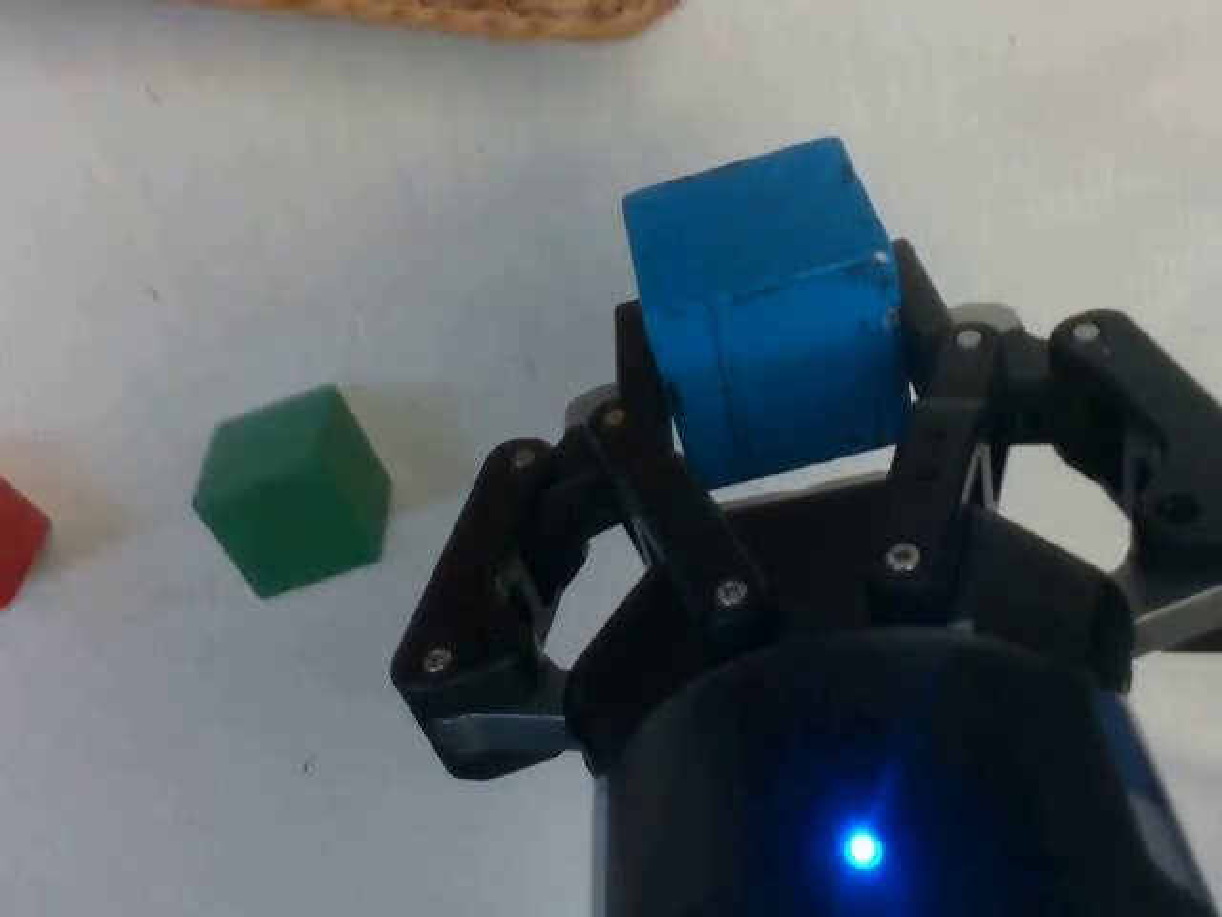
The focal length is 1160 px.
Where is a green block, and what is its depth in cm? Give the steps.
Location: (294, 486)
Edge pixels: (207, 524), (380, 462)
Apparent size = √((380 − 207)² + (524 − 462)²) = 184 px
Physical size ≈ 6.9 cm
Depth = focal length × physical size / apparent size = 1160 × 6.9 / 184 = 43.5 cm
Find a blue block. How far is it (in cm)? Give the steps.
Location: (778, 409)
Edge pixels: (651, 346), (898, 280)
Apparent size = √((898 − 651)² + (346 − 280)²) = 256 px
Physical size ≈ 4.1 cm
Depth = focal length × physical size / apparent size = 1160 × 4.1 / 256 = 18.6 cm
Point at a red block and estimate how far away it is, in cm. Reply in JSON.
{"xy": [23, 524], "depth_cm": 44.5}
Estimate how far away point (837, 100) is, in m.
0.39
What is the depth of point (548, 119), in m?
0.38
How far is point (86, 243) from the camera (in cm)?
39.3
